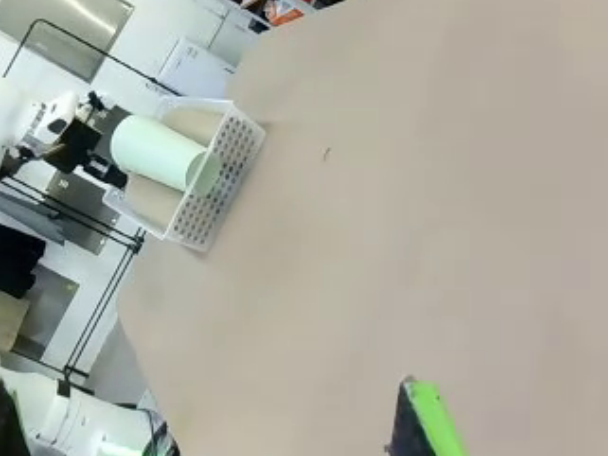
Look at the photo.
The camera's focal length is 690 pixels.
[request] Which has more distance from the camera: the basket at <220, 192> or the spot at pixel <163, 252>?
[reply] The spot at pixel <163, 252>.
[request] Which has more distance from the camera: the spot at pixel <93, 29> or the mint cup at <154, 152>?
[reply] The spot at pixel <93, 29>.
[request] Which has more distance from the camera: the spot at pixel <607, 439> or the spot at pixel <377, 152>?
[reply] The spot at pixel <377, 152>.
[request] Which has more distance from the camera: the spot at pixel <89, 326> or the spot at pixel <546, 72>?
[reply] The spot at pixel <89, 326>.
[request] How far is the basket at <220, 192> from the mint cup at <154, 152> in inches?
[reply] About 4.1in.
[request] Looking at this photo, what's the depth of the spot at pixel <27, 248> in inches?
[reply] About 153.4in.
